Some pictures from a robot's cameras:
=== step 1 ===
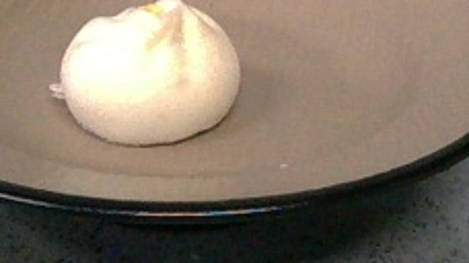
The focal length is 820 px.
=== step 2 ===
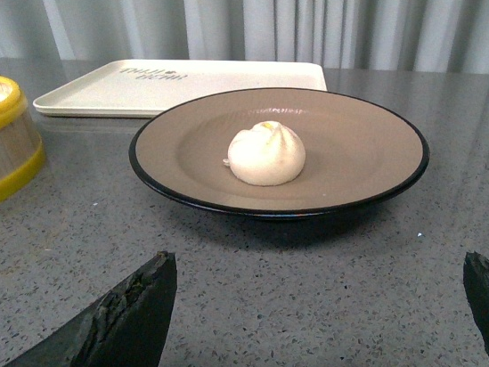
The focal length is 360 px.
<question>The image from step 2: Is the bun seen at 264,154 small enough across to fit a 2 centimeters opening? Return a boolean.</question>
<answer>false</answer>
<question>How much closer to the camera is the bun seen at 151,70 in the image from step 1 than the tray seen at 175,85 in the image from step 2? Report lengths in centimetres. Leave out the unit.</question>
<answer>31.9</answer>
